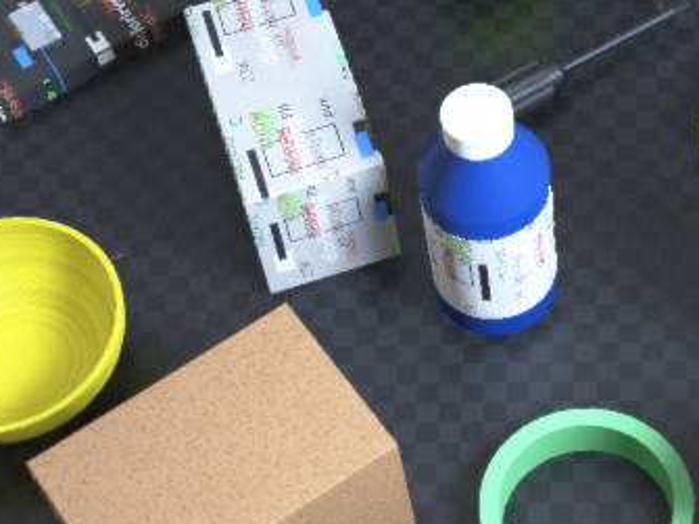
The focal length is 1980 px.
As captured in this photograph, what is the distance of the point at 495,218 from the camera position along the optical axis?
2.792 ft

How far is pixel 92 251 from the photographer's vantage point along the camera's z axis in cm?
93.2

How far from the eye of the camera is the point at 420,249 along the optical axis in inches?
37.84

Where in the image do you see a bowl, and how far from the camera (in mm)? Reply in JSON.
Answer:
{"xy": [1, 330], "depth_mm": 961}

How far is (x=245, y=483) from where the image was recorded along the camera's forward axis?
817 mm

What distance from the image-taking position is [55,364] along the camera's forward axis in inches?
37.27

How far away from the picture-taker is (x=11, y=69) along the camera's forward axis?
1.04m

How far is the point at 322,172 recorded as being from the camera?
0.90 metres

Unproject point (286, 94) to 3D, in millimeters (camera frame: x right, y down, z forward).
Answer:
(-29, -77, 926)

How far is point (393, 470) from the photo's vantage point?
2.733ft
